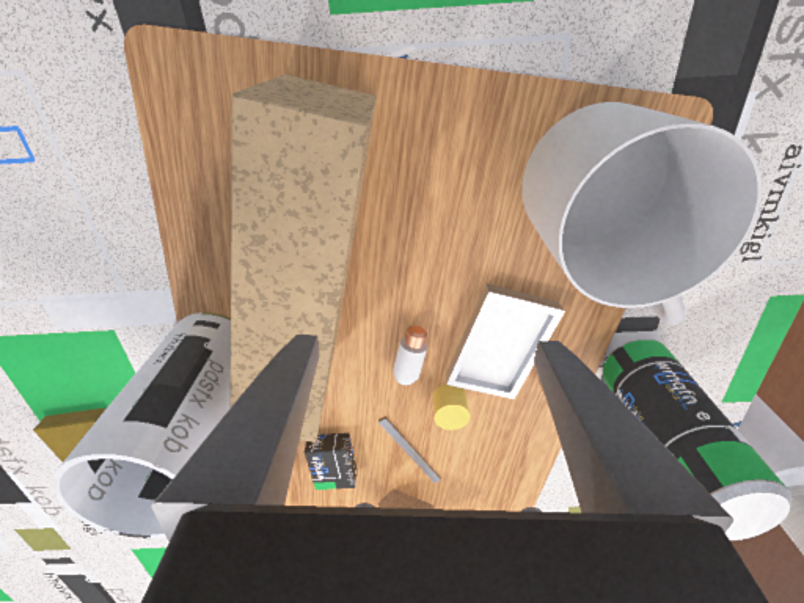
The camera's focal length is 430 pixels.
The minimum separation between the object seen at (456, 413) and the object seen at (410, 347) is 3 cm.
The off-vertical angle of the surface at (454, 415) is 90°.
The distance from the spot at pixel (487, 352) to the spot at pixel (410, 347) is 6 cm.
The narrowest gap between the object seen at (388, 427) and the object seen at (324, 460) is 3 cm.
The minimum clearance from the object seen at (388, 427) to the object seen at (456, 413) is 4 cm.
